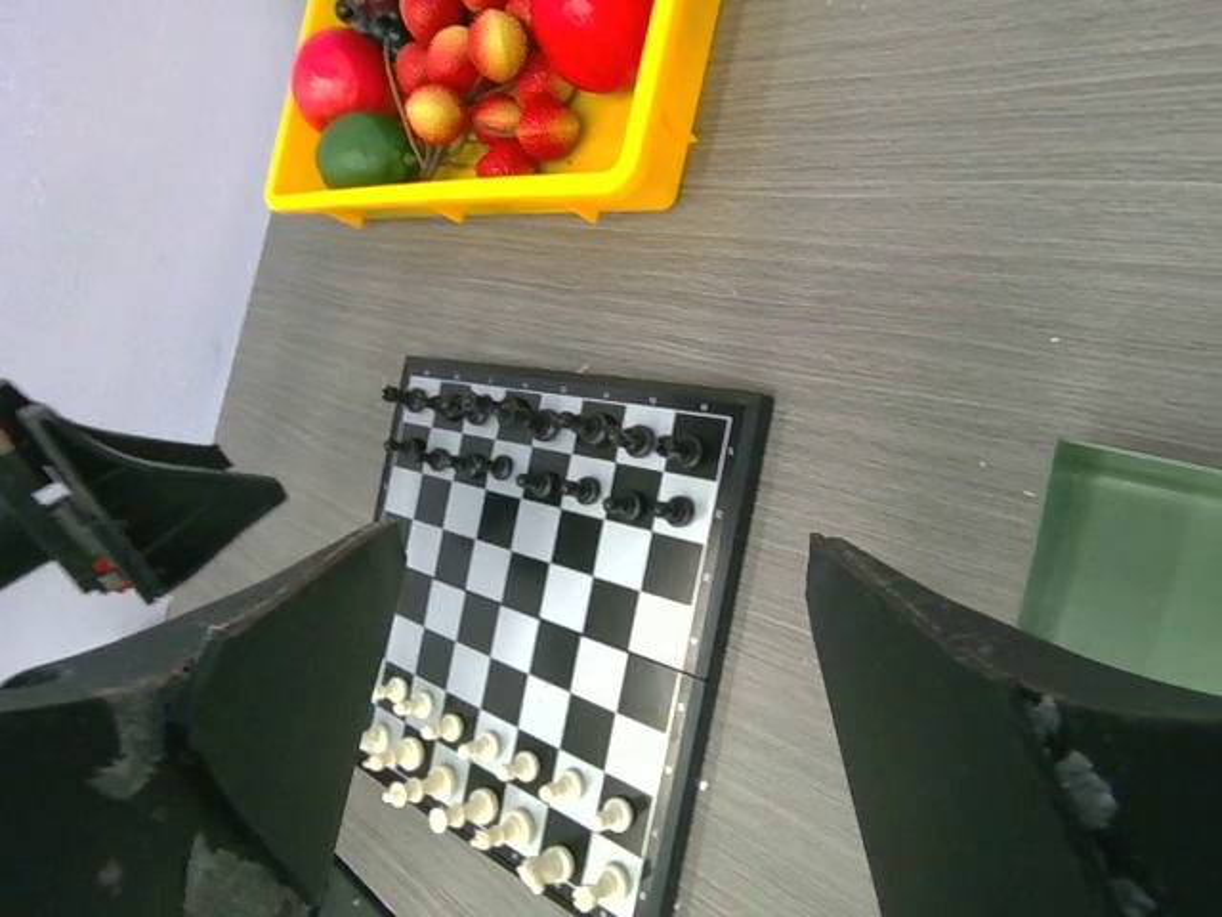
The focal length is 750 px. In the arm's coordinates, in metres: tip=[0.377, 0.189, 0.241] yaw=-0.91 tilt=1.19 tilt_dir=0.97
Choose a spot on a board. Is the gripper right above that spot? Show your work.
Board: pixel (558, 625)
Where the gripper would land: (910, 586)
Error right in the image ≈ -0.185 m
Error up in the image ≈ -0.018 m
Image right, in the arm's axes = (cos(yaw), sin(yaw)) = (cos(-0.91), sin(-0.91)) = (0.614, -0.790)
Image up, in the arm's axes = (-sin(yaw), cos(yaw)) = (0.790, 0.614)
Move = error right × image right + error up × image up = -0.185 × (0.614, -0.790) + (-0.018) × (0.790, 0.614) = (-0.128, 0.135) m
Goal = tip + move = (0.377, 0.189) + (-0.128, 0.135) = (0.249, 0.324) m
Length of the move = √((-0.128)² + 0.135²) = 0.186 m
Lined up (within 0.02 m)? 0.186 ≥ 0.02, so no
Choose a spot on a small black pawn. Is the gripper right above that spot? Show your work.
Small black pawn: pixel (676, 511)
Where the gripper would land: (910, 586)
Error right in the image ≈ -0.104 m
Error up in the image ≈ 0.038 m
Image right, in the arm's axes = (cos(yaw), sin(yaw)) = (cos(-0.91), sin(-0.91)) = (0.614, -0.790)
Image up, in the arm's axes = (-sin(yaw), cos(yaw)) = (0.790, 0.614)
Move = error right × image right + error up × image up = -0.104 × (0.614, -0.790) + 0.038 × (0.790, 0.614) = (-0.034, 0.105) m
Goal = tip + move = (0.377, 0.189) + (-0.034, 0.105) = (0.343, 0.294) m
Length of the move = √((-0.034)² + 0.105²) = 0.110 m
Lined up (within 0.02 m)? 0.110 ≥ 0.02, so no
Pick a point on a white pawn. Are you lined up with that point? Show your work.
White pawn: pixel (613, 883)
Where the gripper would land: (910, 586)
Error right in the image ≈ -0.145 m
Error up in the image ≈ -0.143 m
Image right, in the arm's axes = (cos(yaw), sin(yaw)) = (cos(-0.91), sin(-0.91)) = (0.614, -0.790)
Image up, in the arm's axes = (-sin(yaw), cos(yaw)) = (0.790, 0.614)
Move = error right × image right + error up × image up = -0.145 × (0.614, -0.790) + (-0.143) × (0.790, 0.614) = (-0.202, 0.027) m
Goal = tip + move = (0.377, 0.189) + (-0.202, 0.027) = (0.175, 0.216) m
Length of the move = √((-0.202)² + 0.027²) = 0.204 m
Lined up (within 0.02 m)? 0.204 ≥ 0.02, so no
